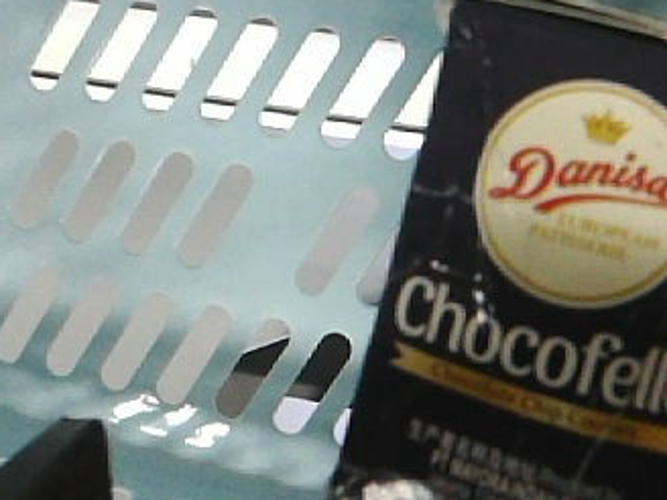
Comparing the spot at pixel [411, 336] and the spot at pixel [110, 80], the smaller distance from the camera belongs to the spot at pixel [411, 336].
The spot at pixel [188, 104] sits 286 millimeters from the camera.
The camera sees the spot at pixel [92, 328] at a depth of 303 millimeters.
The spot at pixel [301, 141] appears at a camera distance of 276 millimeters.
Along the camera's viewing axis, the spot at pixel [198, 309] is 292 millimeters out.
